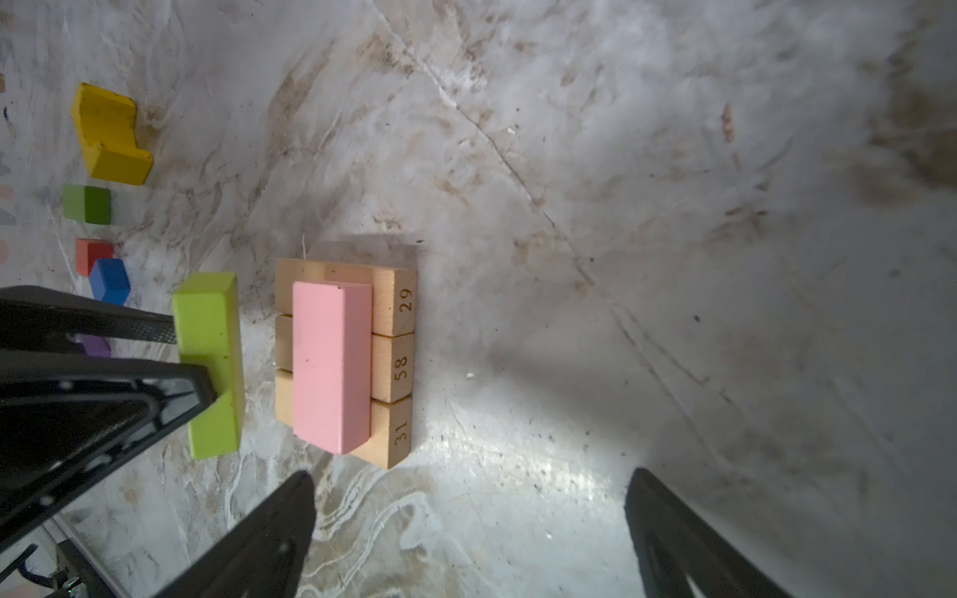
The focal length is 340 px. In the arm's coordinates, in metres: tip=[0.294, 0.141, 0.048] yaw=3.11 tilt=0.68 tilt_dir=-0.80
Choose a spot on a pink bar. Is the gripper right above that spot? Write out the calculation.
Pink bar: pixel (330, 306)
Spot straight below the gripper: (513, 440)
Error right in the image ≈ -0.059 m
Error up in the image ≈ 0.047 m
Image right, in the arm's axes = (cos(yaw), sin(yaw)) = (cos(3.11), sin(3.11)) = (-1.000, 0.032)
Image up, in the arm's axes = (-sin(yaw), cos(yaw)) = (-0.032, -1.000)
Move = error right × image right + error up × image up = -0.059 × (-1.000, 0.032) + 0.047 × (-0.032, -1.000) = (0.057, -0.049) m
New position = tip + move = (0.294, 0.141) + (0.057, -0.049) = (0.351, 0.092) m
Length of the move = √(0.057² + (-0.049)²) = 0.075 m
Lined up (within 0.02 m)? 0.075 ≥ 0.02, so no
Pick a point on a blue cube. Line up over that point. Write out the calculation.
Blue cube: pixel (107, 275)
Spot straight below the gripper: (513, 440)
Error right in the image ≈ -0.350 m
Error up in the image ≈ 0.064 m
Image right, in the arm's axes = (cos(yaw), sin(yaw)) = (cos(3.11), sin(3.11)) = (-1.000, 0.032)
Image up, in the arm's axes = (-sin(yaw), cos(yaw)) = (-0.032, -1.000)
Move = error right × image right + error up × image up = -0.350 × (-1.000, 0.032) + 0.064 × (-0.032, -1.000) = (0.348, -0.075) m
New position = tip + move = (0.294, 0.141) + (0.348, -0.075) = (0.642, 0.066) m
Length of the move = √(0.348² + (-0.075)²) = 0.356 m
Lined up already (within 0.02 m)? 0.356 ≥ 0.02, so no
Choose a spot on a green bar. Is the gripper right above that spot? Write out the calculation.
Green bar: pixel (207, 295)
Spot straight below the gripper: (513, 440)
Error right in the image ≈ -0.085 m
Error up in the image ≈ 0.050 m
Image right, in the arm's axes = (cos(yaw), sin(yaw)) = (cos(3.11), sin(3.11)) = (-1.000, 0.032)
Image up, in the arm's axes = (-sin(yaw), cos(yaw)) = (-0.032, -1.000)
Move = error right × image right + error up × image up = -0.085 × (-1.000, 0.032) + 0.050 × (-0.032, -1.000) = (0.083, -0.053) m
New position = tip + move = (0.294, 0.141) + (0.083, -0.053) = (0.377, 0.088) m
Length of the move = √(0.083² + (-0.053)²) = 0.098 m
Lined up (within 0.02 m)? 0.098 ≥ 0.02, so no
